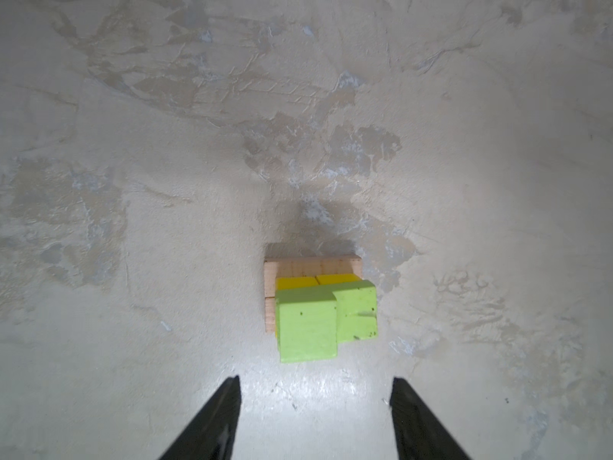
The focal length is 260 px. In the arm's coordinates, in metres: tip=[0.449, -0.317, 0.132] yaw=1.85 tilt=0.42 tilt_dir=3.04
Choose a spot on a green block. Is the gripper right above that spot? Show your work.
Green block: at (304, 305)
Going straight down, the gripper lands at: (301, 323)
Gap right in the image ≈ 0.000 m
Gap up in the image ≈ 0.008 m
Image right, in the arm's axes = (cos(yaw), sin(yaw)) = (cos(1.85), sin(1.85)) = (-0.276, 0.961)
Image up, in the arm's axes = (-sin(yaw), cos(yaw)) = (-0.961, -0.276)
Move = gap right * image right + gap up * image up = 0.000 * (-0.276, 0.961) + 0.008 * (-0.961, -0.276) = (-0.008, -0.002) m
New position = tip + move = (0.449, -0.317) + (-0.008, -0.002) = (0.441, -0.319) m
Length of the move = sqrt((-0.008)^2 + (-0.002)^2) = 0.008 m
Lined up (within 0.02 m)? 0.008 < 0.02, so yes
